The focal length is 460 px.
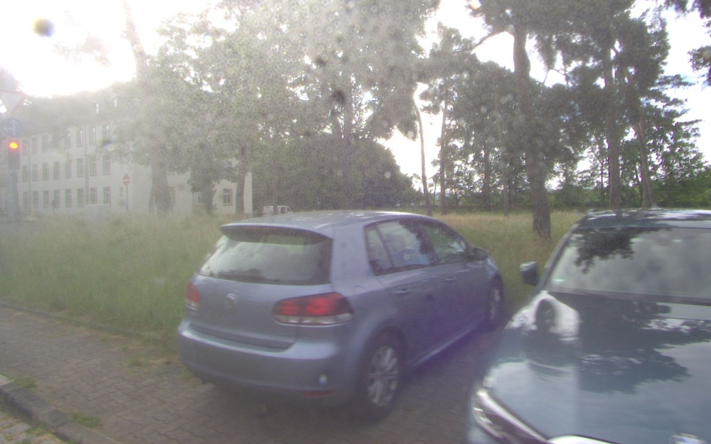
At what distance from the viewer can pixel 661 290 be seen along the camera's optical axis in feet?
13.6

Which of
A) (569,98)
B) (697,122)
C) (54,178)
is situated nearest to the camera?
(569,98)

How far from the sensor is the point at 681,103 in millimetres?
43638

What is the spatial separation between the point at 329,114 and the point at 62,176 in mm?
53358

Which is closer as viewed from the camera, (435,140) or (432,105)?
(432,105)

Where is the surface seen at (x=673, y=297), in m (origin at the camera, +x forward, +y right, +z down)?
(4.06, 2.95, 0.68)

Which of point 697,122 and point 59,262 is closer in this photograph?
point 59,262

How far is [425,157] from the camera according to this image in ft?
122

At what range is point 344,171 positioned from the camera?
22.5 meters

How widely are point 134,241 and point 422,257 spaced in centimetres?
508

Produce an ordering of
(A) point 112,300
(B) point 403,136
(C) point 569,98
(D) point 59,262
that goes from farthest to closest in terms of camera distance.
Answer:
1. (B) point 403,136
2. (C) point 569,98
3. (D) point 59,262
4. (A) point 112,300

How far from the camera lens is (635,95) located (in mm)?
9118

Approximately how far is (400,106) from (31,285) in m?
6.35

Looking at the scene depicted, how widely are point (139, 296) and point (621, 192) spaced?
20577 millimetres

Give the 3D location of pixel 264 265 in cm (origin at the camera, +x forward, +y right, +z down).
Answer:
(378, -72, 34)

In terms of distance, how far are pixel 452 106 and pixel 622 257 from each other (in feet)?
12.5

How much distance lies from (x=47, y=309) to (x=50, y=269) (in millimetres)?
1379

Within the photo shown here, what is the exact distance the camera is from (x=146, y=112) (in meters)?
18.3

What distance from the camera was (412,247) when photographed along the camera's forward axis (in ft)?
13.1

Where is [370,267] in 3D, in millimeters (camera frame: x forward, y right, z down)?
(3426, 114, 322)

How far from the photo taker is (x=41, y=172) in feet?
213

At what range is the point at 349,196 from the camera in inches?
887

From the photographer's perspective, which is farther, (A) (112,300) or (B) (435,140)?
(B) (435,140)
